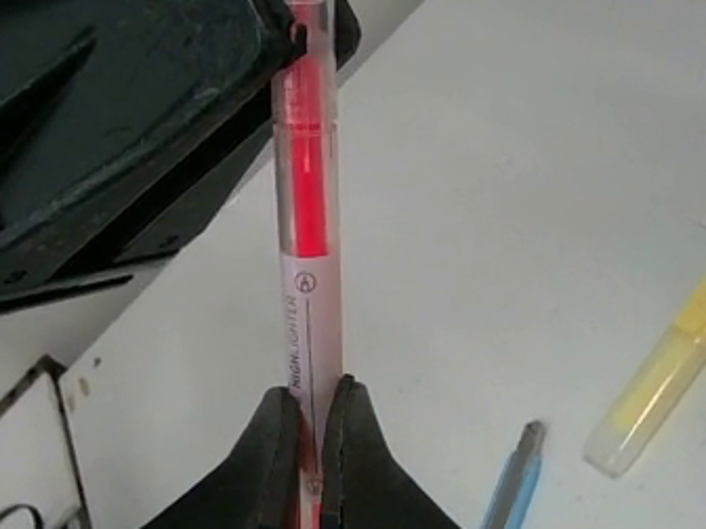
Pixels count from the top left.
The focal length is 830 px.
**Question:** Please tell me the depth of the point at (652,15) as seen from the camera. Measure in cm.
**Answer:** 55.0 cm or so.

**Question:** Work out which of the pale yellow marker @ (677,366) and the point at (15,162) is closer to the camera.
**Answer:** The point at (15,162) is in front.

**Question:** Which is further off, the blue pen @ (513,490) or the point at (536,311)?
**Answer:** The point at (536,311), I'd say.

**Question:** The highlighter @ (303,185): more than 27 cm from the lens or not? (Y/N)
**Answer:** N.

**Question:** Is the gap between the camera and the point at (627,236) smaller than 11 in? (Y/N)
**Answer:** N.

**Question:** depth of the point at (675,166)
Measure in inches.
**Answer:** Looks like 18.3 in.

